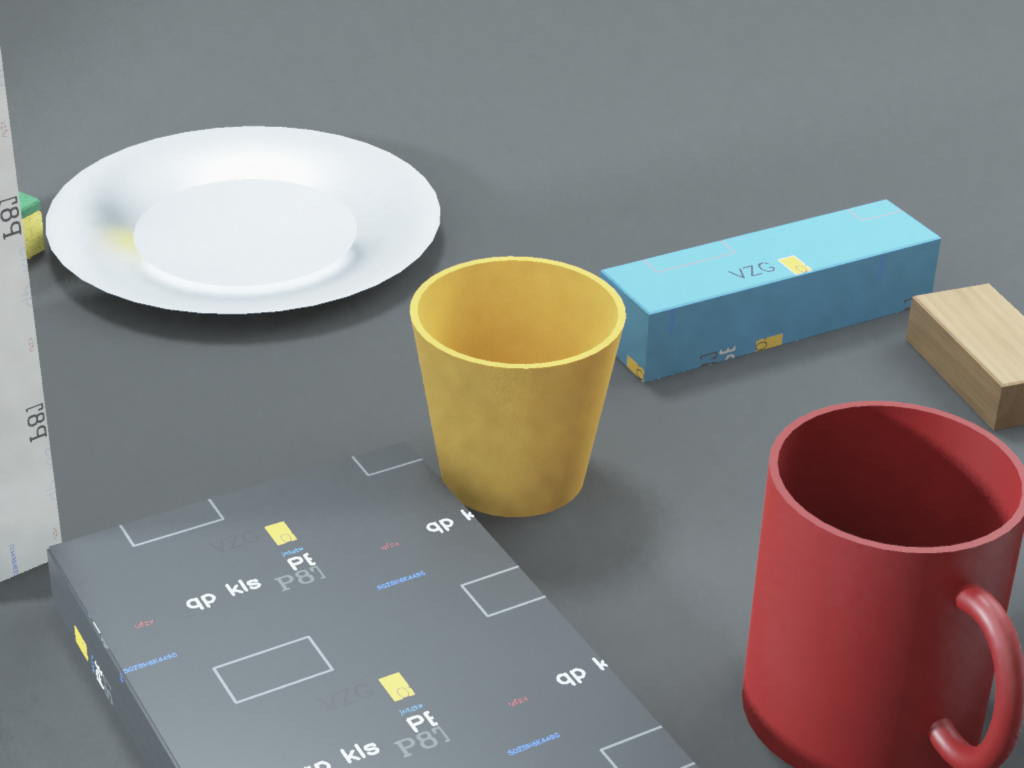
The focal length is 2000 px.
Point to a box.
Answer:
[770,288]

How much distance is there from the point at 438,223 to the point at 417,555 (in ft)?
0.97

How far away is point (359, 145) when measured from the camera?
111.4 centimetres

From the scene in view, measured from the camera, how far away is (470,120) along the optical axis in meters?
1.18

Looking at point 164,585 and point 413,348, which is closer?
point 164,585

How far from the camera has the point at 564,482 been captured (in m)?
0.85

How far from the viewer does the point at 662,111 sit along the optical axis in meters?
1.19

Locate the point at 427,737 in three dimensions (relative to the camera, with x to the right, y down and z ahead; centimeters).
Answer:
(-3.0, 12.4, 69.8)

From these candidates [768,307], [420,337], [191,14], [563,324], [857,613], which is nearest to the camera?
[857,613]

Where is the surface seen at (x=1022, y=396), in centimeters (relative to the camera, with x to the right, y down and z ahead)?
(23.3, 0.6, 91.1)

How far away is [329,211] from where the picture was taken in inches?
42.13

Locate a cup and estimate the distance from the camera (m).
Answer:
(515, 410), 0.812 m

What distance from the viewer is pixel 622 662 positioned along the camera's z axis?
777 mm

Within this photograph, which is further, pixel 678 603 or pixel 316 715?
pixel 678 603

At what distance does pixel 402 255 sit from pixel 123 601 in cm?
31.0

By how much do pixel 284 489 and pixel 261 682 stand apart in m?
0.12

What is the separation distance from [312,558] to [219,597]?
0.04 m

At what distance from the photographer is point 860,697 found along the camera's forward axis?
69.9 centimetres

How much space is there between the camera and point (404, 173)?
1.09 metres
